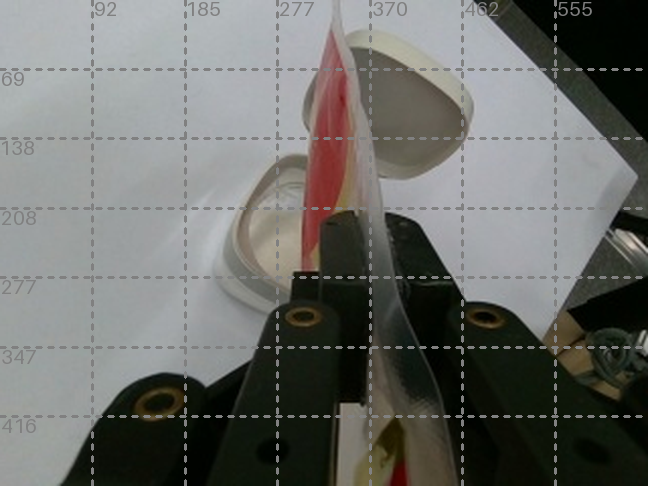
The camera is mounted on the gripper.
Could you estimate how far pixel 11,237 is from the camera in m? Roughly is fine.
0.27 metres
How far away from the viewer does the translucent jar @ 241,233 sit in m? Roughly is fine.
0.22 metres
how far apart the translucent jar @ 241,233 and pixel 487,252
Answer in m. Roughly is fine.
0.24 metres
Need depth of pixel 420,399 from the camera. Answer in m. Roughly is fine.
0.08 metres
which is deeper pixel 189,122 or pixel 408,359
Pixel 189,122
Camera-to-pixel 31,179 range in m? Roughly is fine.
0.28 metres
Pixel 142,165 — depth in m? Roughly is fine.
0.31 metres
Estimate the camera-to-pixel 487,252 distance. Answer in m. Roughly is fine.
0.38 metres
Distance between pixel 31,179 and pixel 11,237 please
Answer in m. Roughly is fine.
0.04 metres
